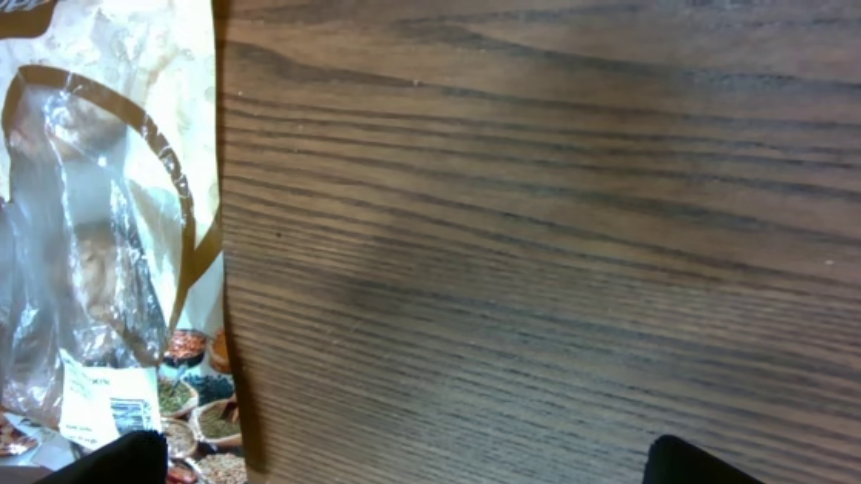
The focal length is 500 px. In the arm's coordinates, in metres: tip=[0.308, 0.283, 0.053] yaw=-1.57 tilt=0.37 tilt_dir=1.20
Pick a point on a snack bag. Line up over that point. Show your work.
Snack bag: pixel (68, 82)
Going straight down, the gripper lands at: (477, 336)
Error right in the image ≈ -0.124 m
Error up in the image ≈ 0.072 m
Image right, in the arm's axes = (cos(yaw), sin(yaw)) = (cos(-1.57), sin(-1.57)) = (0.001, -1.000)
Image up, in the arm's axes = (-sin(yaw), cos(yaw)) = (1.000, 0.001)
Move = error right × image right + error up × image up = -0.124 × (0.001, -1.000) + 0.072 × (1.000, 0.001) = (0.072, 0.124) m
Goal = tip + move = (0.308, 0.283) + (0.072, 0.124) = (0.380, 0.407) m
Distance to move = √(0.072² + 0.124²) = 0.143 m
Lined up before the move (within 0.02 m)? 0.143 ≥ 0.02, so no
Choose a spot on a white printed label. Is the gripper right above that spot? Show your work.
White printed label: pixel (110, 393)
Going straight down, the gripper lands at: (477, 336)
Error right in the image ≈ -0.124 m
Error up in the image ≈ -0.031 m
Image right, in the arm's axes = (cos(yaw), sin(yaw)) = (cos(-1.57), sin(-1.57)) = (0.001, -1.000)
Image up, in the arm's axes = (-sin(yaw), cos(yaw)) = (1.000, 0.001)
Move = error right × image right + error up × image up = -0.124 × (0.001, -1.000) + (-0.031) × (1.000, 0.001) = (-0.031, 0.124) m
Goal = tip + move = (0.308, 0.283) + (-0.031, 0.124) = (0.277, 0.407) m
Distance to move = √((-0.031)² + 0.124²) = 0.128 m
Lined up (within 0.02 m)? 0.128 ≥ 0.02, so no
